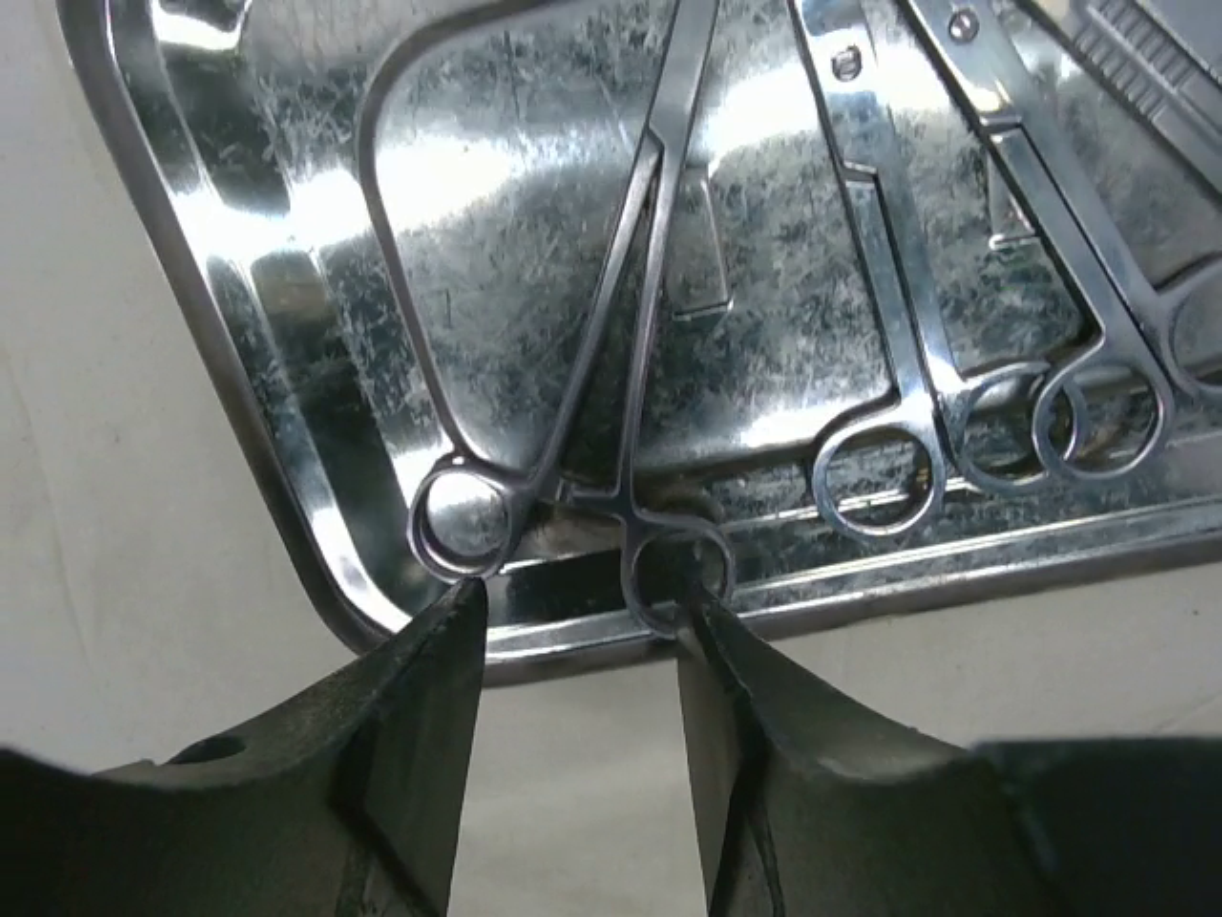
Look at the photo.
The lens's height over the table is 14 centimeters.
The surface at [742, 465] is 0 centimeters above the table.
